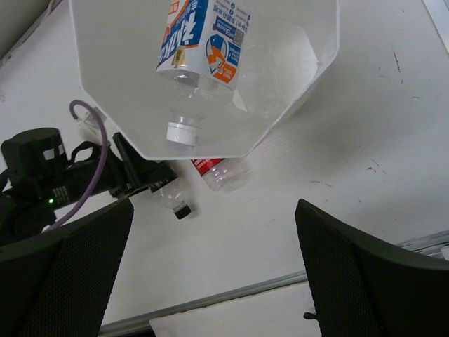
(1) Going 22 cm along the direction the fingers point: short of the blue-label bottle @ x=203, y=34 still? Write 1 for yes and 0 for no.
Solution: 0
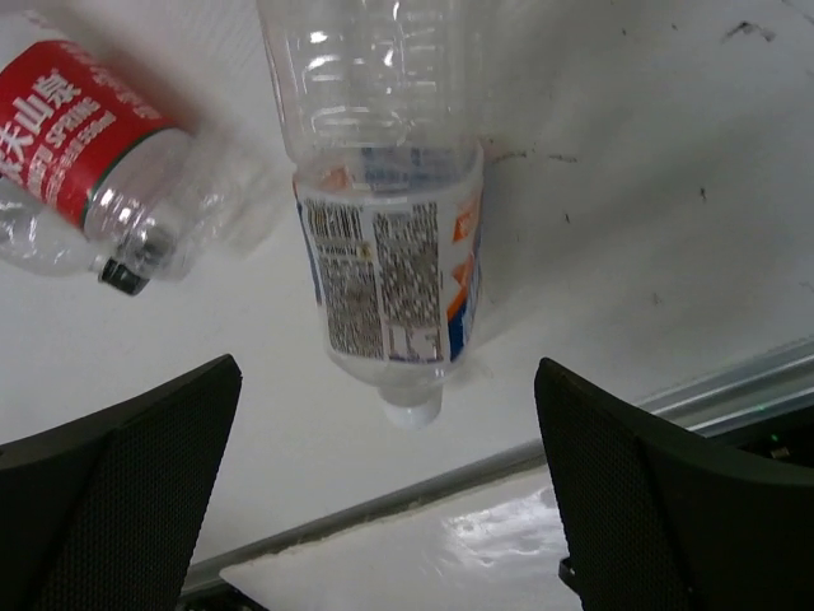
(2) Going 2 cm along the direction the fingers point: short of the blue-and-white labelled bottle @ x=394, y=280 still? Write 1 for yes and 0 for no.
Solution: 1
